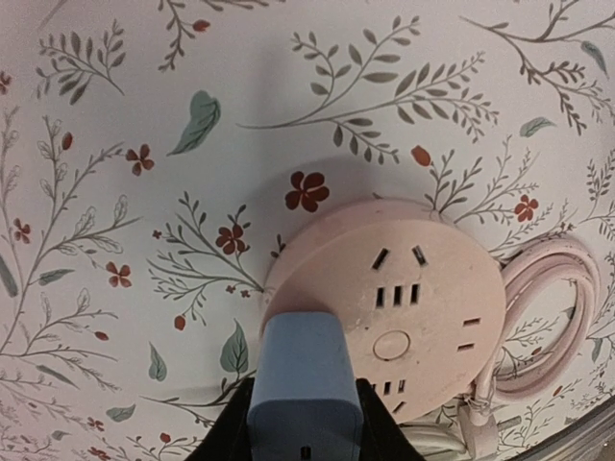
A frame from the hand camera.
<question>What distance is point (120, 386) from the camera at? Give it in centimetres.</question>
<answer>15.4</answer>
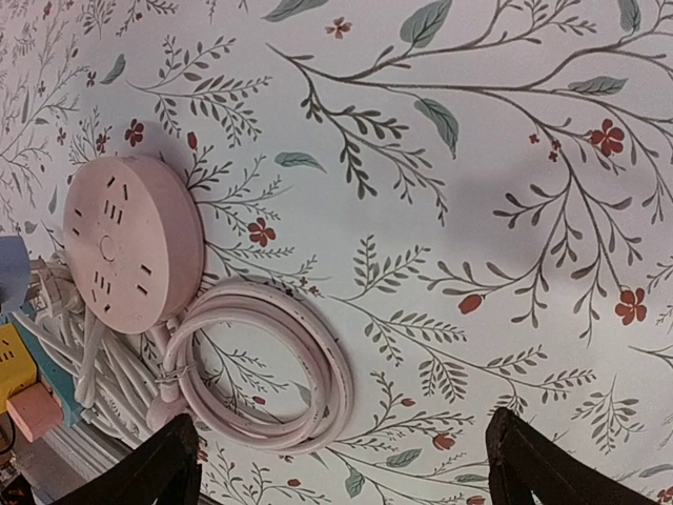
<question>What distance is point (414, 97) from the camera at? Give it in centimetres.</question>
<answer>13.6</answer>
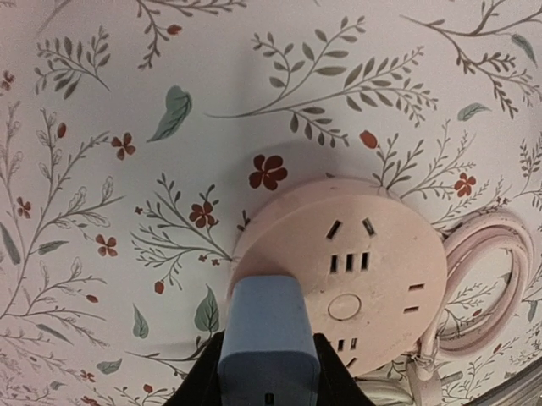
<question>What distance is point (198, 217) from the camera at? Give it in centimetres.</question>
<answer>13.2</answer>
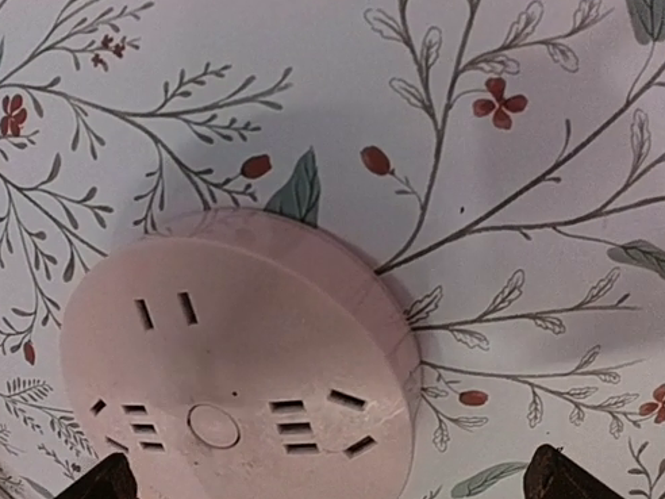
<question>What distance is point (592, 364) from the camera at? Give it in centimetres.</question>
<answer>11.3</answer>
